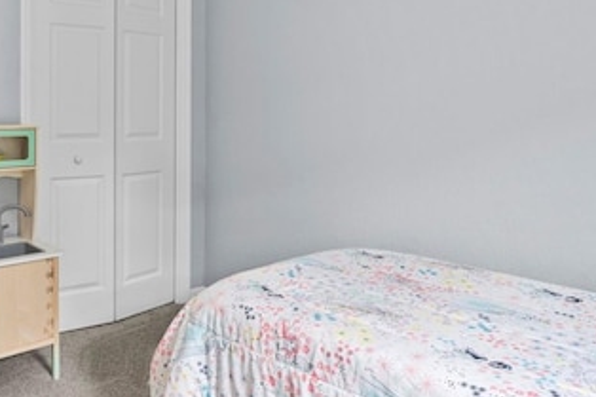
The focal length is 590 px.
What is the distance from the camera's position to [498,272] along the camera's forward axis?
247 centimetres

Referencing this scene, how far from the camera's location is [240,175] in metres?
3.49

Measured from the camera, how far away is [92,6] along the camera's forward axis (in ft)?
9.77

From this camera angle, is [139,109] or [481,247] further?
[139,109]

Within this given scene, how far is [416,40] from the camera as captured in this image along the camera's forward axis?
2654 mm

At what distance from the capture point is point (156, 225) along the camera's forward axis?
352 cm

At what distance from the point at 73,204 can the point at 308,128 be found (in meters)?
1.34

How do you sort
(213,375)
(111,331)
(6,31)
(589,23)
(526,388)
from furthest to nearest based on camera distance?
1. (111,331)
2. (6,31)
3. (589,23)
4. (213,375)
5. (526,388)

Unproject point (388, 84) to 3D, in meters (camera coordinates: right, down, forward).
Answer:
(0.40, -0.53, 2.77)

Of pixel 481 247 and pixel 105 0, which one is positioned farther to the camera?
pixel 105 0

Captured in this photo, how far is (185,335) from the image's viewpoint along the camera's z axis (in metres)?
1.89

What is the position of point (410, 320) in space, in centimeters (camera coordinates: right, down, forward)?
(30, 33, 176)

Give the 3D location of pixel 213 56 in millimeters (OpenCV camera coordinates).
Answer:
(-528, -889, 3551)

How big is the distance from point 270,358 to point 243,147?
1914mm

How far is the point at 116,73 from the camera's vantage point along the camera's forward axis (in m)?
3.15

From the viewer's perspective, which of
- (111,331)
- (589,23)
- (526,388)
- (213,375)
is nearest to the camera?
(526,388)

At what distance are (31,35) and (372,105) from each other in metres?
1.74

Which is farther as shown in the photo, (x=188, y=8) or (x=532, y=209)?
(x=188, y=8)

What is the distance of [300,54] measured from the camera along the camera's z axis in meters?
3.09

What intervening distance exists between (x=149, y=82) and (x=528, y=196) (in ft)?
6.76

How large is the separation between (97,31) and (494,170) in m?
2.08

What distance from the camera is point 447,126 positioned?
8.57 ft

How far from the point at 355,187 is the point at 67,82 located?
1590 mm
